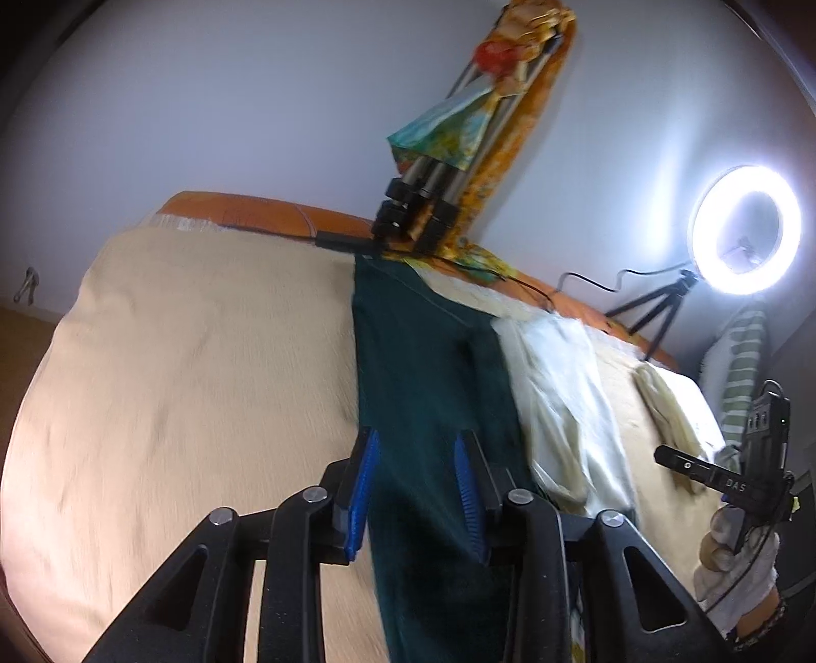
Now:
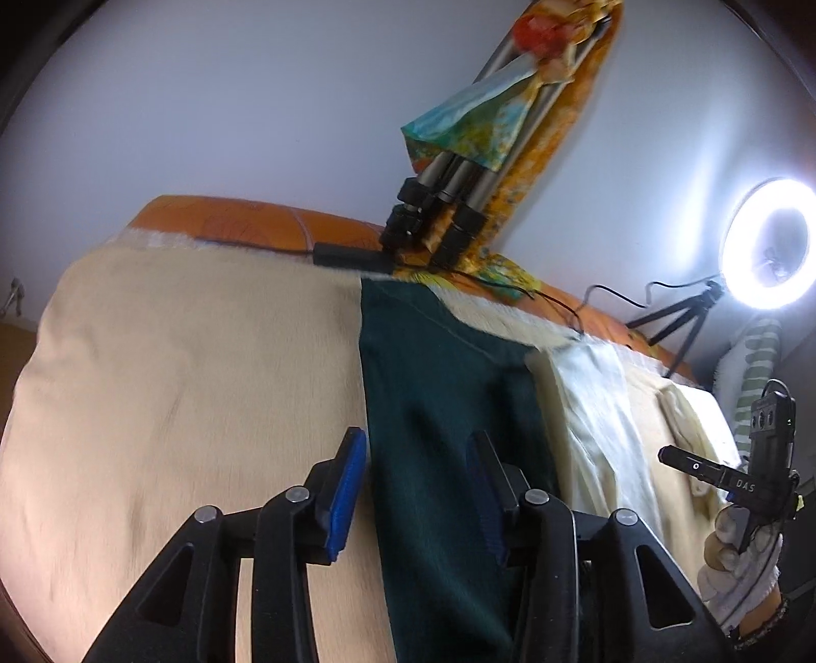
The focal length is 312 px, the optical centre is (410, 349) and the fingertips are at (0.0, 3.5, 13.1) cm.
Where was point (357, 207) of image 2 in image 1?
[352, 204]
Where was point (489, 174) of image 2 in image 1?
[460, 173]
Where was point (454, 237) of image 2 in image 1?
[433, 227]
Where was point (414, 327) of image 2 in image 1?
[397, 295]
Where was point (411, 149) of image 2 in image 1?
[396, 155]
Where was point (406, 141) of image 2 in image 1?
[392, 148]
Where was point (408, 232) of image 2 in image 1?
[395, 223]
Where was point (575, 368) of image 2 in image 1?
[541, 336]
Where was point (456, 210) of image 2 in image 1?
[434, 205]
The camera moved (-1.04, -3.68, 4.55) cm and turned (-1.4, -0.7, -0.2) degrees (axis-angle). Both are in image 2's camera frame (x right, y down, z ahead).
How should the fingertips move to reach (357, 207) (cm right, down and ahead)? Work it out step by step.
In image 1: (352, 204)
Lens distortion: too large to triangulate
Depth ≈ 27.9 cm
Right of the camera ≈ -5.2 cm
Down from the camera ≈ -13.8 cm
From the fingertips = (right, down, depth) − fingertips = (-5.2, -13.8, 27.9) − (0.0, 3.5, 13.1) = (-5.2, -17.3, 14.8) cm
Between the fingers? no
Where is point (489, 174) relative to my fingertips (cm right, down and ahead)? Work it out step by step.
In image 1: (460, 173)
Lens distortion: too large to triangulate
Depth ≈ 21.1 cm
Right of the camera ≈ 6.3 cm
Down from the camera ≈ -13.7 cm
From the fingertips = (right, down, depth) − fingertips = (6.3, -13.7, 21.1) − (0.0, 3.5, 13.1) = (6.3, -17.2, 8.0) cm
Between the fingers? no
